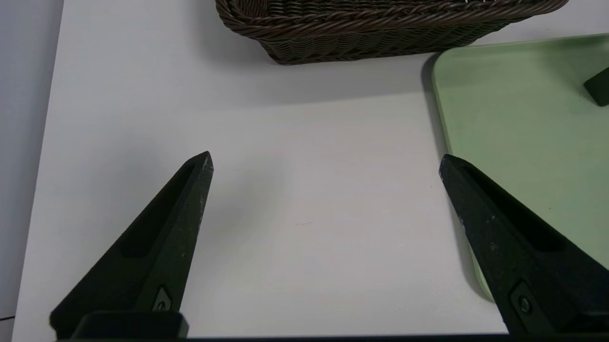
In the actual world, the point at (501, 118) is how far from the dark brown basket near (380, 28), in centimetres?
17.4 centimetres

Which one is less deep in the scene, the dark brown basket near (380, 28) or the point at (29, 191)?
The dark brown basket near (380, 28)

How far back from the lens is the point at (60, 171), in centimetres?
32.1 centimetres

